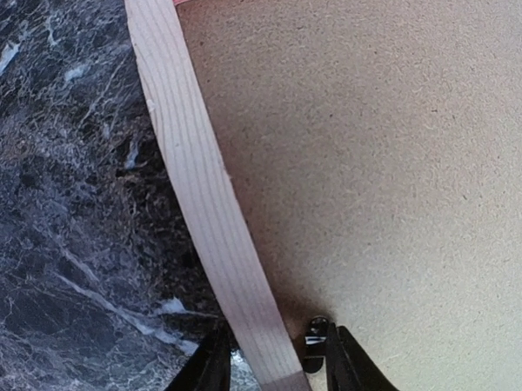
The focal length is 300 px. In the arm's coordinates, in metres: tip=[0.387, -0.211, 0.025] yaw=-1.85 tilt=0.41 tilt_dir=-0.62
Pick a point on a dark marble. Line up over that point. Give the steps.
Dark marble: at (107, 300)
Going straight down, the gripper lands at: (277, 341)
Error right in the picture ≈ -0.063 m
Error up in the picture ≈ 0.011 m
Picture right, in the arm's axes = (cos(yaw), sin(yaw)) = (cos(-1.85), sin(-1.85)) = (-0.276, -0.961)
Picture up, in the arm's axes = (-sin(yaw), cos(yaw)) = (0.961, -0.276)
Move = error right × picture right + error up × picture up = -0.063 × (-0.276, -0.961) + 0.011 × (0.961, -0.276) = (0.028, 0.058) m
Target = tip + move = (0.387, -0.211) + (0.028, 0.058) = (0.415, -0.153) m
Distance to move = √(0.028² + 0.058²) = 0.064 m
Lined up to begin with (within 0.02 m)? 0.064 ≥ 0.02, so no
